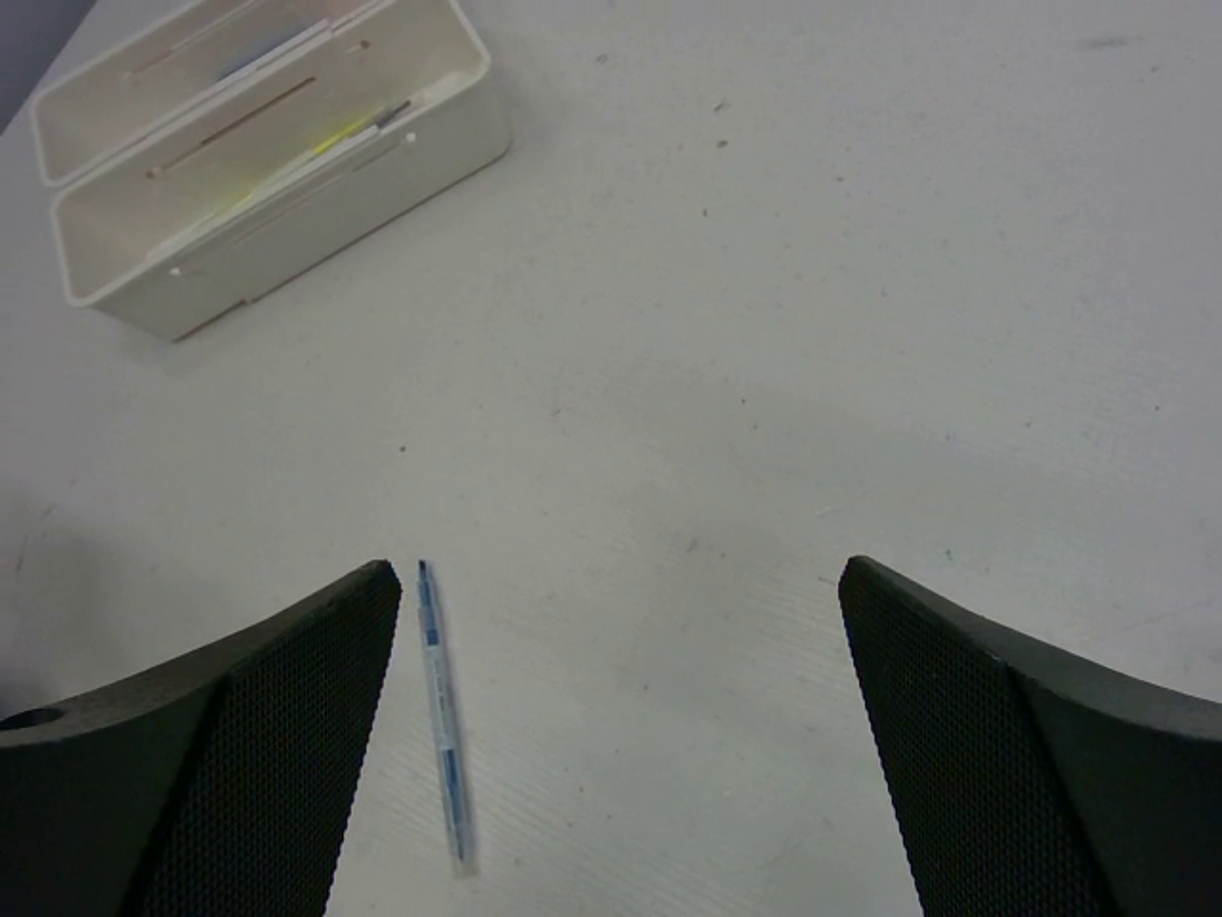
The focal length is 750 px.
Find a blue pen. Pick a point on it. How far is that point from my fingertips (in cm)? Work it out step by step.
Where the fingertips would meet: pixel (619, 560), depth ≈ 14.9 cm
Blue pen: pixel (430, 629), depth ≈ 36.4 cm
Forward = object depth − fingertip depth = 36.4 − 14.9 = 21.5 cm
Right of the fingertips ≈ -9.3 cm
Down from the fingertips ≈ 5.9 cm
Total distance = √(forward² + right² + down²) = √(21.5² + (-9.3)² + 5.9²) = 24.2 cm
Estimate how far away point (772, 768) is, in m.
0.313
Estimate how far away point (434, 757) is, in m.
0.346
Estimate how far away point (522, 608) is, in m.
0.361
